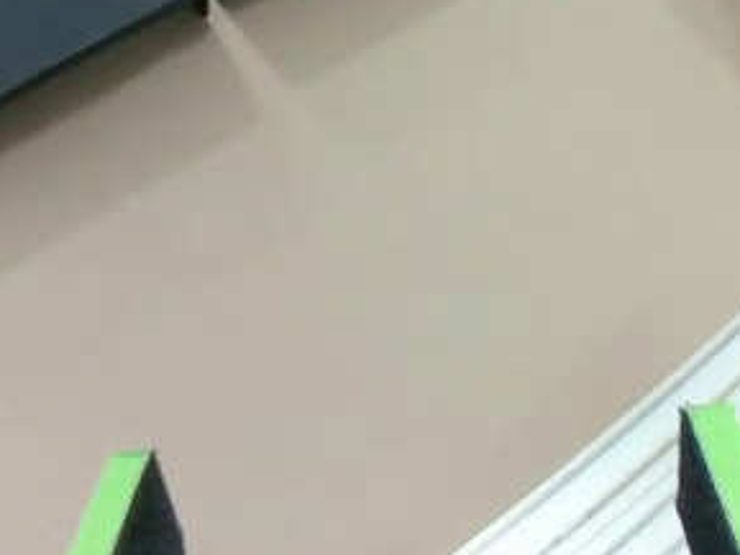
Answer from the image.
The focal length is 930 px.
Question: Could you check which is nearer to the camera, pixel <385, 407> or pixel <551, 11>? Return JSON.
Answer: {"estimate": "pixel <385, 407>"}

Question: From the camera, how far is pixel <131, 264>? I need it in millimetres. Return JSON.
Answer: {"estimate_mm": 525}

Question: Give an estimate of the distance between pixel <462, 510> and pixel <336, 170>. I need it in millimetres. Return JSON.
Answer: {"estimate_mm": 211}

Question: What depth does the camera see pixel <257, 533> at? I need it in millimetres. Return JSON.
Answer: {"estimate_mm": 486}

